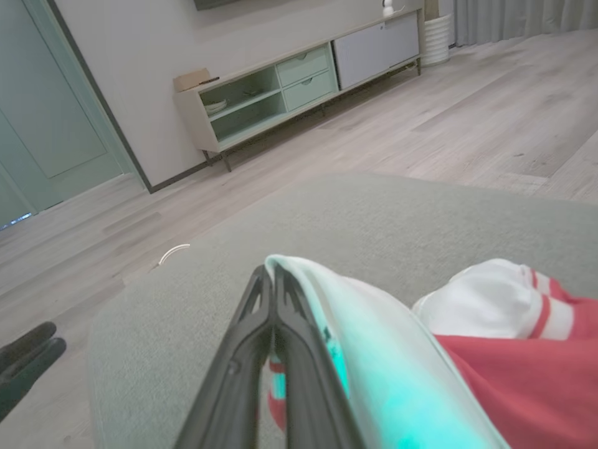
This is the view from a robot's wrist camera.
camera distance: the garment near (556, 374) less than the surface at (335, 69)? Yes.
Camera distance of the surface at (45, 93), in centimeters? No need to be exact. 218
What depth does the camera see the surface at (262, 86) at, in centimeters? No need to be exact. 209
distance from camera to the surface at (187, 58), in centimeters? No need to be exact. 195
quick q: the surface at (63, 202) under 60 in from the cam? No.
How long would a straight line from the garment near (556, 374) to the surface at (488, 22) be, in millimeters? 4017
